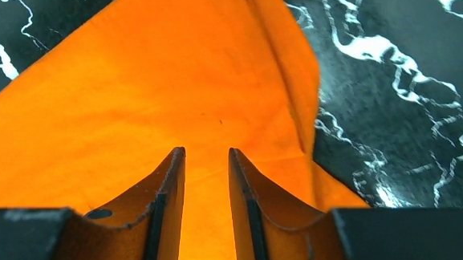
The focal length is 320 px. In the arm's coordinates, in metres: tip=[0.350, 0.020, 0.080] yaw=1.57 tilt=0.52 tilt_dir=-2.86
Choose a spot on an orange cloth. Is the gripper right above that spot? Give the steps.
Orange cloth: at (198, 62)
Going straight down, the gripper lands at: (222, 107)
Gap right in the picture ≈ -0.015 m
Gap up in the picture ≈ 0.031 m
Picture right, in the arm's axes = (cos(yaw), sin(yaw)) = (cos(1.57), sin(1.57)) = (0.001, 1.000)
Picture up, in the arm's axes = (-sin(yaw), cos(yaw)) = (-1.000, 0.001)
Move = gap right × picture right + gap up × picture up = -0.015 × (0.001, 1.000) + 0.031 × (-1.000, 0.001) = (-0.031, -0.015) m
Target = tip + move = (0.350, 0.020) + (-0.031, -0.015) = (0.319, 0.005) m
Length of the move = √((-0.031)² + (-0.015)²) = 0.034 m
Lined up (within 0.02 m)? 0.034 ≥ 0.02, so no
